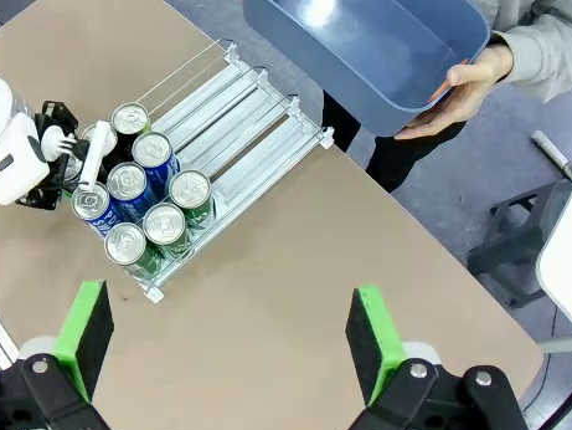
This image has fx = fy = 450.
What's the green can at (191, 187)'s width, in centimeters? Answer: 4.7 centimeters.
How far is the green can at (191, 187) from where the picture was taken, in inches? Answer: 21.6 inches.
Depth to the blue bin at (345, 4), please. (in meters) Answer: 0.581 meters.
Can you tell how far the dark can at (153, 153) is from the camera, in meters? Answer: 0.569 meters.
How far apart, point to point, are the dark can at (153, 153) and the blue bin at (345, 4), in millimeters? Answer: 335 millimeters.
